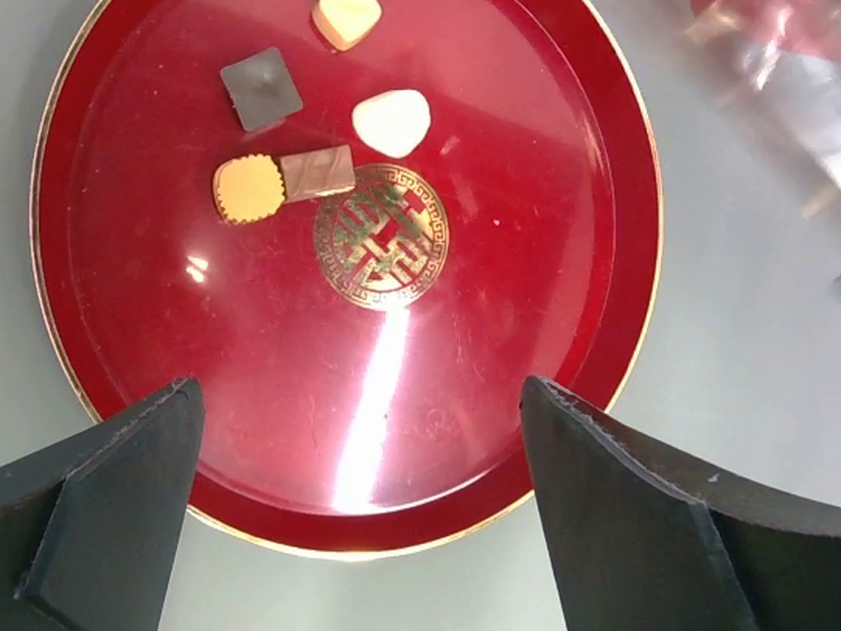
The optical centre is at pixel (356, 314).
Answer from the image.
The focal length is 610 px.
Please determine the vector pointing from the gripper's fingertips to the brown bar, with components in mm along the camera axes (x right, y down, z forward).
(-16, -81, 117)

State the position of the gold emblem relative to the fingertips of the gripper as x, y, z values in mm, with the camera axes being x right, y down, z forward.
(11, -58, 144)

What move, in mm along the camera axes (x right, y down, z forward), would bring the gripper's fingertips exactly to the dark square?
(-41, -115, 102)

